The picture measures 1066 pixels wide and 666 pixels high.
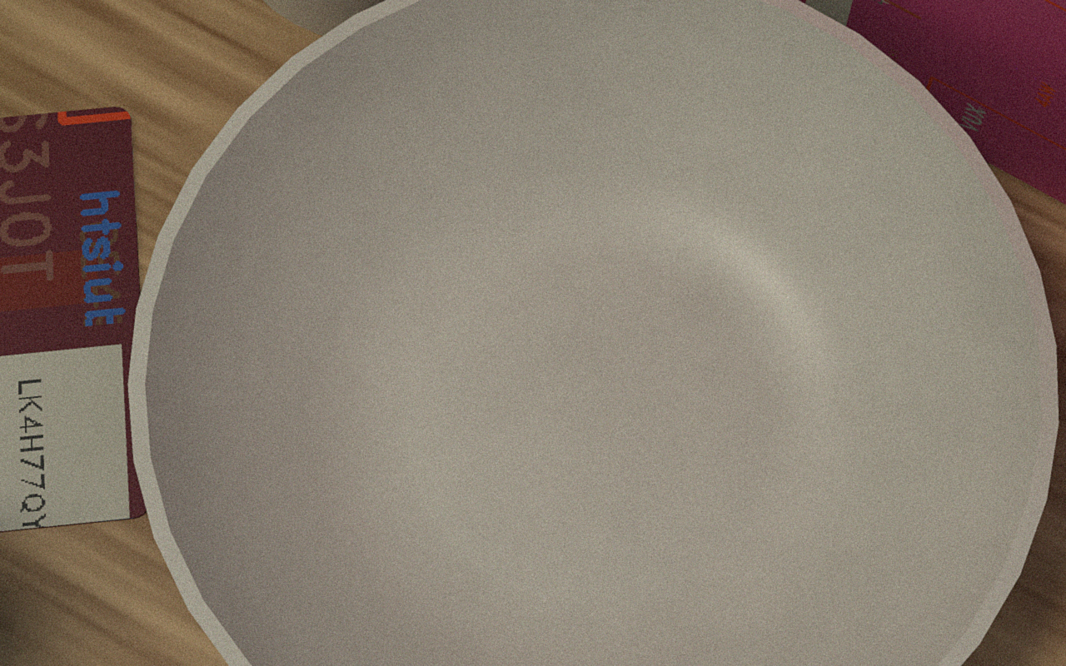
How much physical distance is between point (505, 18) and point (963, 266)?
0.098 meters

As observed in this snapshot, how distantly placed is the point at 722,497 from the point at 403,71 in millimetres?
100

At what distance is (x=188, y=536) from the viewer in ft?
1.331

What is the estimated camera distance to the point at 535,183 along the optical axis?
45.7 cm

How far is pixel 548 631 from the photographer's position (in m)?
0.430

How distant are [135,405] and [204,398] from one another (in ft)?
0.058

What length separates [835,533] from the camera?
1.419 ft

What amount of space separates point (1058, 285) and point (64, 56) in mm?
204

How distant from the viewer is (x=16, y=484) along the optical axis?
17.49 inches

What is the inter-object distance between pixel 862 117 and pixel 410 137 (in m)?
0.086

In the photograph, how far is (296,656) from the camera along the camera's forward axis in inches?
15.98

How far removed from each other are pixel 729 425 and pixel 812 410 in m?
0.016

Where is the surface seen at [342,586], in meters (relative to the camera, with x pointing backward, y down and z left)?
(-0.426, 0.046, 0.035)

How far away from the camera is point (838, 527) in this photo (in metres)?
0.433

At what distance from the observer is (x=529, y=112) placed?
45.4 cm

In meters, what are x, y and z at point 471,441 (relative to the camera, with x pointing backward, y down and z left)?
(-0.443, 0.021, 0.012)

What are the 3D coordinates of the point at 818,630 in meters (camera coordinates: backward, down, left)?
(-0.421, 0.053, -0.051)

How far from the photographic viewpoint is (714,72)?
0.447m
